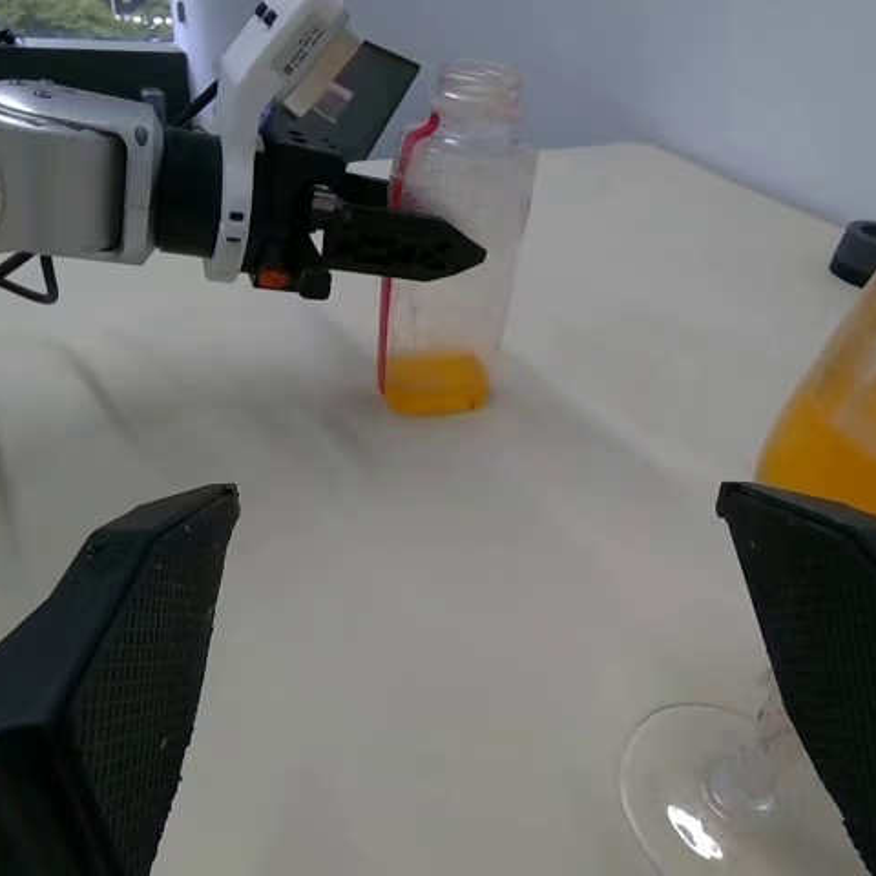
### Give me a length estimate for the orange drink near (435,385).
around 5.4 centimetres

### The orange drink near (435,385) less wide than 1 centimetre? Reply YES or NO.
NO

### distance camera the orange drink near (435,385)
around 36.8 centimetres

